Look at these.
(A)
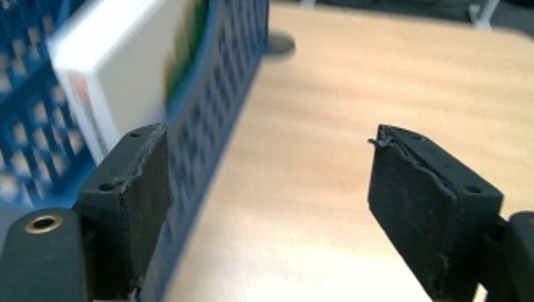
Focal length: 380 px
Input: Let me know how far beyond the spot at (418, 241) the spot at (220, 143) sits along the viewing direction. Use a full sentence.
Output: With the spot at (418, 241) set to zero depth, the spot at (220, 143) sits at 168 mm.
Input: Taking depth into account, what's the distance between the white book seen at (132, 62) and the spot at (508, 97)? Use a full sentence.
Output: The distance separating the white book seen at (132, 62) and the spot at (508, 97) is roughly 304 mm.
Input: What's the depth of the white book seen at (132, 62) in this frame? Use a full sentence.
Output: The white book seen at (132, 62) sits 137 mm from the camera.
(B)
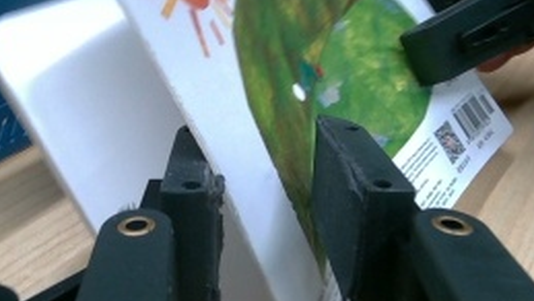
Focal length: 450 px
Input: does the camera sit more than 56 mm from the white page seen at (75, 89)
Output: Yep
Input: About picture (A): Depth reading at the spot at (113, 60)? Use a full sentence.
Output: The spot at (113, 60) sits 126 mm from the camera.
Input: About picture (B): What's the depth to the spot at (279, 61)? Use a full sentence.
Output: From where the picture was taken, the spot at (279, 61) is about 140 mm away.
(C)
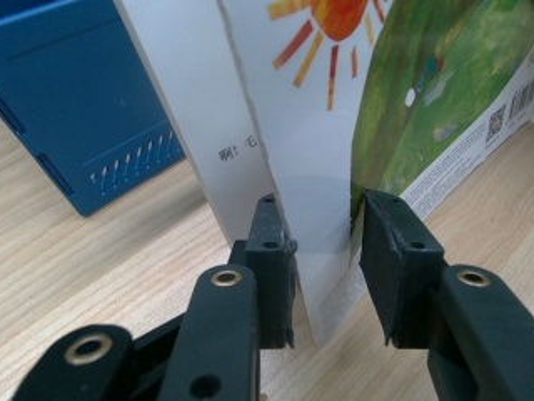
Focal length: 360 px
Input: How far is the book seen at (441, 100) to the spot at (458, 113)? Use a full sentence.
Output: distance from the book seen at (441, 100) to the spot at (458, 113) is roughly 29 mm
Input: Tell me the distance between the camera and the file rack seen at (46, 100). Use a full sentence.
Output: In camera coordinates, the file rack seen at (46, 100) has a depth of 152 mm.
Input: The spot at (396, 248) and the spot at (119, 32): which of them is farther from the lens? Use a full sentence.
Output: For the spot at (396, 248) versus the spot at (119, 32), the deeper object is the spot at (119, 32).
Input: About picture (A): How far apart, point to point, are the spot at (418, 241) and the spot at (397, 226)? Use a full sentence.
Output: The spot at (418, 241) and the spot at (397, 226) sit about 9 mm from each other.
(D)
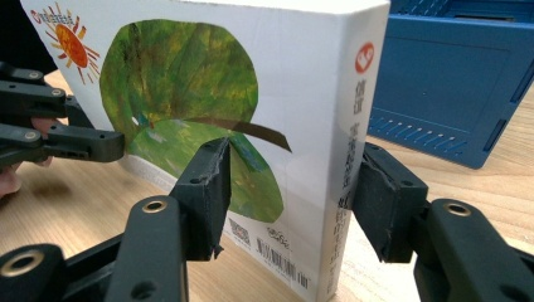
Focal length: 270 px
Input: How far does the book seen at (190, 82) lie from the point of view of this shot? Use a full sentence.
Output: From where the picture was taken, the book seen at (190, 82) is about 92 mm away.
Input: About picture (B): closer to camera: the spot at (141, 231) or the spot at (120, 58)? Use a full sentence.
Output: For the spot at (141, 231) versus the spot at (120, 58), closer to the camera is the spot at (141, 231).
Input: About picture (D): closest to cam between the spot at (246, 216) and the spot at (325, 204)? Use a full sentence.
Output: In the depth comparison of the spot at (246, 216) and the spot at (325, 204), the closer one is the spot at (325, 204).
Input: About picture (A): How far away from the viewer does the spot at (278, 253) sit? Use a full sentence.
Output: The distance between the lens and the spot at (278, 253) is 218 mm.
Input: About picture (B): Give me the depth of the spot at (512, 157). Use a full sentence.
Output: The spot at (512, 157) lies at roughly 223 mm from the camera.
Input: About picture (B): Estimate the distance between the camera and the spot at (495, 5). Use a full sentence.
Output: The spot at (495, 5) sits 171 mm from the camera.
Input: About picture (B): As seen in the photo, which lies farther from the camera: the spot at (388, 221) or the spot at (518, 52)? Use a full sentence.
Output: When the spot at (388, 221) and the spot at (518, 52) are compared by camera distance, the farther is the spot at (518, 52).
